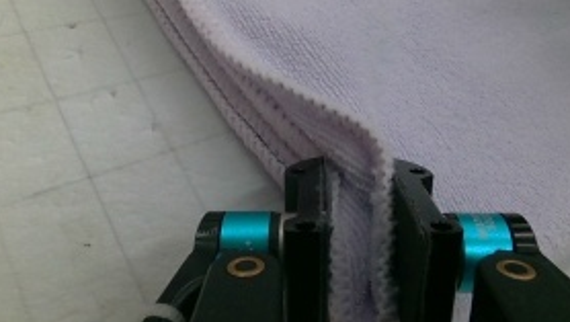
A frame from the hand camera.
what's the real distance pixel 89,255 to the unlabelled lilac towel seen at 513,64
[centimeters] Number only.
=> 16.4
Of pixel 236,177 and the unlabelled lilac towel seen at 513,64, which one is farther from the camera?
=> unlabelled lilac towel seen at 513,64
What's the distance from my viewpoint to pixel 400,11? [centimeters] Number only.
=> 16.6
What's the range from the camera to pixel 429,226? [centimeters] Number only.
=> 7.2
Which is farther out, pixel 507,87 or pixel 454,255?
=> pixel 507,87
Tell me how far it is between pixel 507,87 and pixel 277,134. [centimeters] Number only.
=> 10.8
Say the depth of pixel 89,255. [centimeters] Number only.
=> 9.6
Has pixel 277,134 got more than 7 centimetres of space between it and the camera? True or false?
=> True
